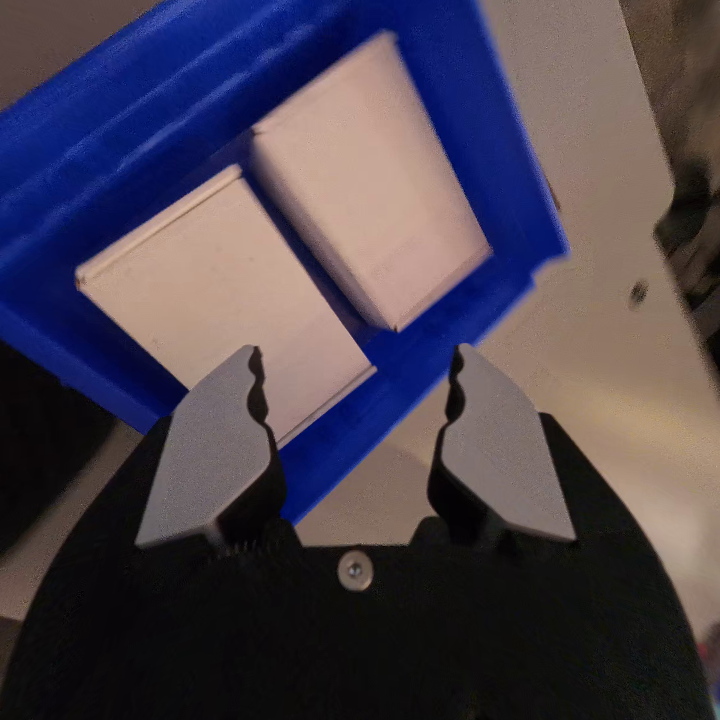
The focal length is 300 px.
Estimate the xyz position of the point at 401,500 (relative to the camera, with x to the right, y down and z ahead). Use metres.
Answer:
(0.046, 0.159, 0.341)

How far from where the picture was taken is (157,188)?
0.644ft

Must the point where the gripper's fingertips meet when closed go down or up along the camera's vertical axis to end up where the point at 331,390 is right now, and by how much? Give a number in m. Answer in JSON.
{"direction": "down", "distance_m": 0.029}

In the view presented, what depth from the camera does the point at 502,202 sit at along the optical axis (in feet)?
0.70

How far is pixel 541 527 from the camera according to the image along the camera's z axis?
6.0cm

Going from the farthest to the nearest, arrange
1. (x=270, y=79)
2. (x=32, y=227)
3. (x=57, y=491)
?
(x=57, y=491)
(x=270, y=79)
(x=32, y=227)

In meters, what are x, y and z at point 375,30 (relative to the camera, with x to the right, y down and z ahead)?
(0.009, -0.203, 0.186)

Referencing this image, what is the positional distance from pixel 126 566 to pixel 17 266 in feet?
0.66

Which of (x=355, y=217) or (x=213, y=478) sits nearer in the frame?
(x=213, y=478)

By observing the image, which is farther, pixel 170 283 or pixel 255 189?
pixel 255 189

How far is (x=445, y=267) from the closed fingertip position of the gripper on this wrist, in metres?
0.12

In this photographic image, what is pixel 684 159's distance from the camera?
1.26 metres

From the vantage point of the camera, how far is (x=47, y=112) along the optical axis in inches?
4.50

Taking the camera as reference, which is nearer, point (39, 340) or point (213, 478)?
point (213, 478)

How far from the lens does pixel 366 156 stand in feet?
0.64

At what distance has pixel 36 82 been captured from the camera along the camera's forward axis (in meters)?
0.18

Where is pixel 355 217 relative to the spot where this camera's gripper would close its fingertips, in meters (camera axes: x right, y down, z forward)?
(-0.002, -0.088, 0.056)

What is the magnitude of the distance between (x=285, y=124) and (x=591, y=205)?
0.34m

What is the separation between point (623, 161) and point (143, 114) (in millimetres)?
455

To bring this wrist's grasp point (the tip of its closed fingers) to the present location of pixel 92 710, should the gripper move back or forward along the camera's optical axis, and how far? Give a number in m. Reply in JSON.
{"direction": "back", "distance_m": 0.108}

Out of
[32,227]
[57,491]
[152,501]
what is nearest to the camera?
[152,501]

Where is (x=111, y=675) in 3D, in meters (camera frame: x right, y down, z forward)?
(-0.033, 0.042, 0.040)

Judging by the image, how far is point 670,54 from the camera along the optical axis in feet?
3.96

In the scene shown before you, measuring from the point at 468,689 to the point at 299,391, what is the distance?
7.30 inches

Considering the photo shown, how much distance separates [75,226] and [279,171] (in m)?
0.12

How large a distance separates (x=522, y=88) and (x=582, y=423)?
16.32 inches

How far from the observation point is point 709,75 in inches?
51.23
